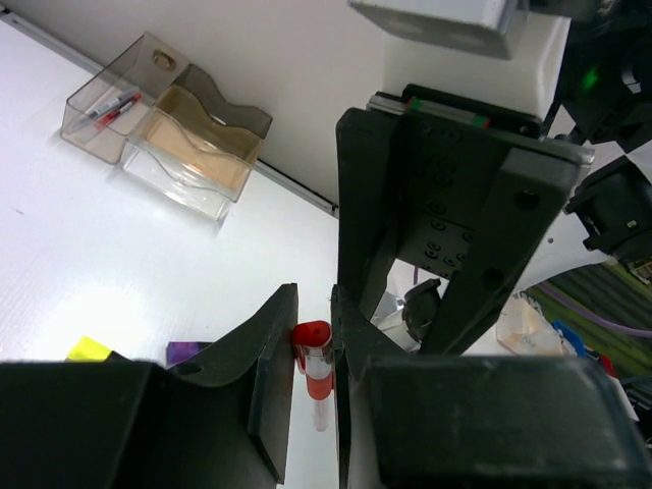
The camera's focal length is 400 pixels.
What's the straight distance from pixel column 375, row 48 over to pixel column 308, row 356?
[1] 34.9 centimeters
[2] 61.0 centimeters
2
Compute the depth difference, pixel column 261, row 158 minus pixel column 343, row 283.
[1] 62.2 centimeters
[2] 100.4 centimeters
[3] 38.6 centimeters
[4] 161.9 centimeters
1
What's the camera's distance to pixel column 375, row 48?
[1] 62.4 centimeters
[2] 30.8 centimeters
1
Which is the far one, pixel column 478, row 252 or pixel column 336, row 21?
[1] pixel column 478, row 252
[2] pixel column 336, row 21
2
